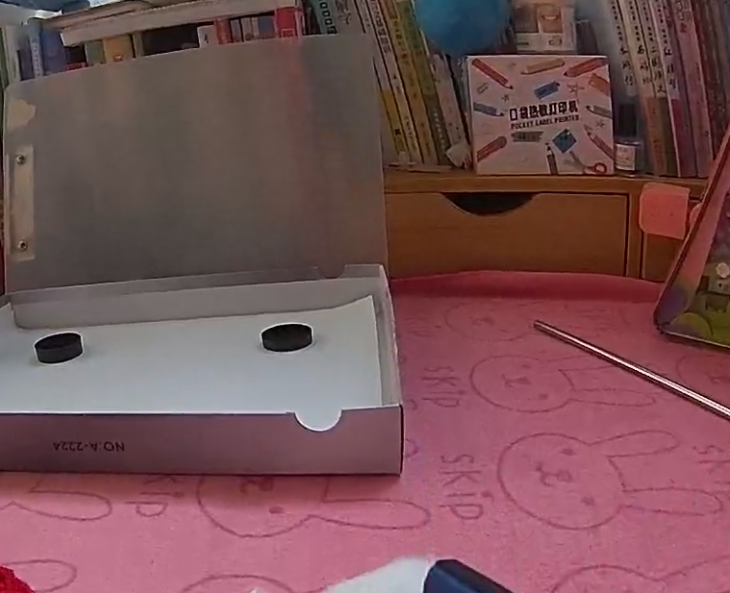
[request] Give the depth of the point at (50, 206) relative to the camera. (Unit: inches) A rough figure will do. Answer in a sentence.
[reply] The estimated depth of the point at (50, 206) from the camera is 21 inches.
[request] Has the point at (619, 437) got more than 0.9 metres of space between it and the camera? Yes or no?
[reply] no
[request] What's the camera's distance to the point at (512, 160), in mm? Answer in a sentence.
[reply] The point at (512, 160) lies at roughly 555 millimetres from the camera.
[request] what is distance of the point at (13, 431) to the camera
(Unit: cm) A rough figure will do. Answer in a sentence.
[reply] The range from the camera to the point at (13, 431) is 31 centimetres.
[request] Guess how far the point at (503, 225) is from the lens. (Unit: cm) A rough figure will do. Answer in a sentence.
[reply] The camera sees the point at (503, 225) at a depth of 56 centimetres.
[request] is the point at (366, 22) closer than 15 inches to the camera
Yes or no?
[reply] no
